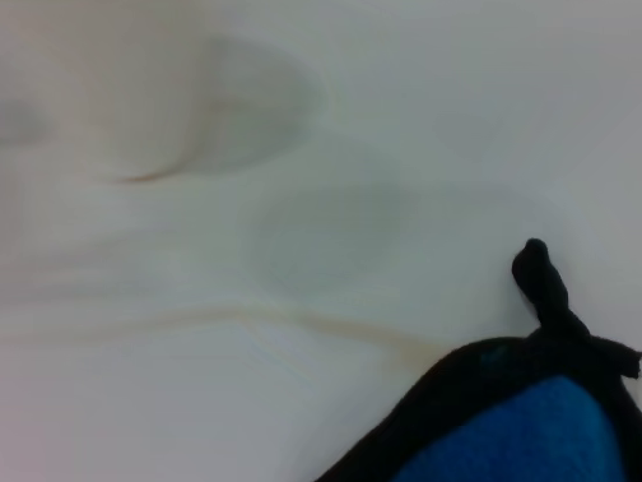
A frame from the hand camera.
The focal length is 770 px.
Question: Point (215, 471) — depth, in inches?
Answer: Its depth is about 7.1 inches.

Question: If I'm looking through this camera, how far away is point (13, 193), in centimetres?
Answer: That's 22.9 centimetres.

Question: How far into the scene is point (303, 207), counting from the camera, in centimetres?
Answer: It's roughly 22.6 centimetres from the lens.

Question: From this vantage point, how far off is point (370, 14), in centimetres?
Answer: Point (370, 14) sits about 27.5 centimetres away.

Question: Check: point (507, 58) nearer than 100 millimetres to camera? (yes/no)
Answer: no

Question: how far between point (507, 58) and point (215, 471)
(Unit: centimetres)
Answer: roughly 16.6 centimetres

